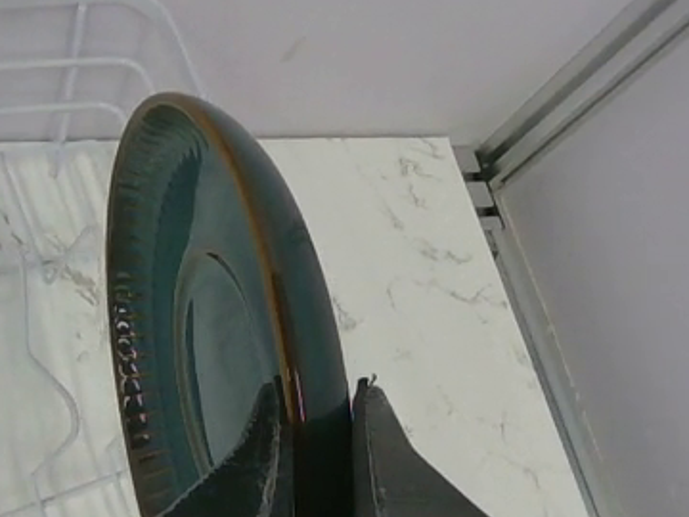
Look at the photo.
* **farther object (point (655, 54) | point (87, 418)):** point (655, 54)
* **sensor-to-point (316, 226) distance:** 465 millimeters
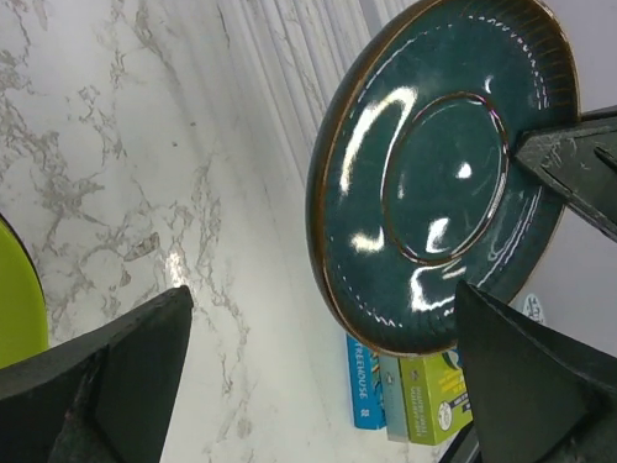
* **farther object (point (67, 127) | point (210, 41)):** point (210, 41)
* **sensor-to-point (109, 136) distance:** 277 millimeters
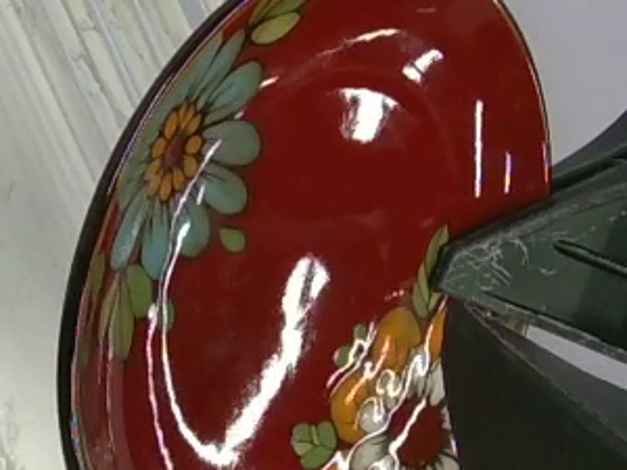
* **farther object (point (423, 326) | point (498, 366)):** point (423, 326)
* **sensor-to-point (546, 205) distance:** 234 millimeters
